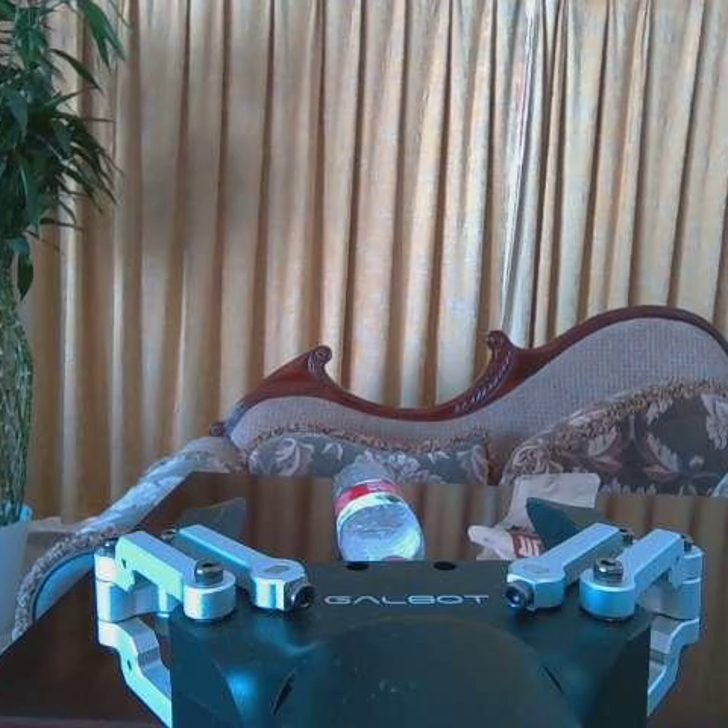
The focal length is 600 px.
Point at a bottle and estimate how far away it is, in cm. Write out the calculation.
Pixel: (375, 517)
Endpoints: (334, 511), (409, 507)
Size in the image = sqrt((409 - 334)^2 + (511 - 507)^2) = 75 px
Physical size ≈ 6.4 cm
Distance = focal length * physical size / size in the image = 600 * 6.4 / 75 = 51.2 cm
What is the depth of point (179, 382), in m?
2.476
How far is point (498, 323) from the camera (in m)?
2.401
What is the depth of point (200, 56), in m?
2.304
